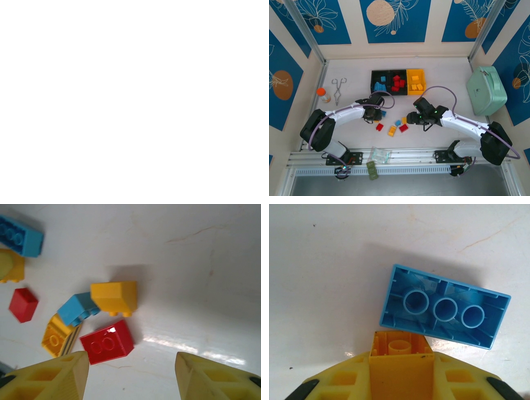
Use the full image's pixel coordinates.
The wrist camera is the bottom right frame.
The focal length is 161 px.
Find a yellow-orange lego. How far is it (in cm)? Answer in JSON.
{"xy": [399, 345], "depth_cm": 9.0}
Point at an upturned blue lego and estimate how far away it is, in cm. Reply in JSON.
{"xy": [444, 305], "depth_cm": 8.8}
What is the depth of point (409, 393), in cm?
7.6
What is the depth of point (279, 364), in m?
0.105
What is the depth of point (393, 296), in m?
0.092
